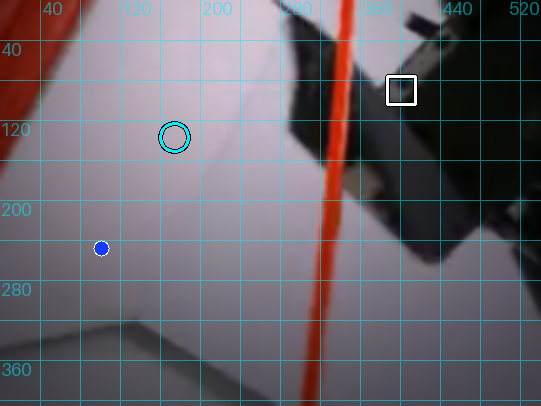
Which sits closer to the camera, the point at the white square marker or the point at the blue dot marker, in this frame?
the point at the white square marker
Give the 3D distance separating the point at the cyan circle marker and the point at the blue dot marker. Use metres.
0.156 meters
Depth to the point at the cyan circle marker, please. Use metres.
0.831 meters
